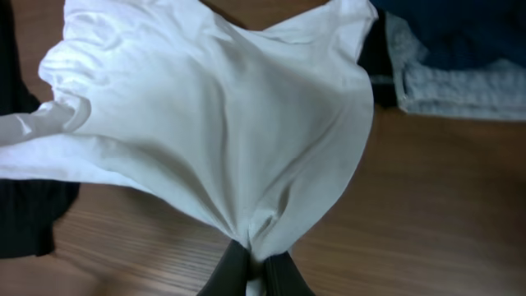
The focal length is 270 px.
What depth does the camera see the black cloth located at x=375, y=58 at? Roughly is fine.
Approx. 0.35 m

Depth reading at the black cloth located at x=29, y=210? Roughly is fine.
Approx. 0.58 m

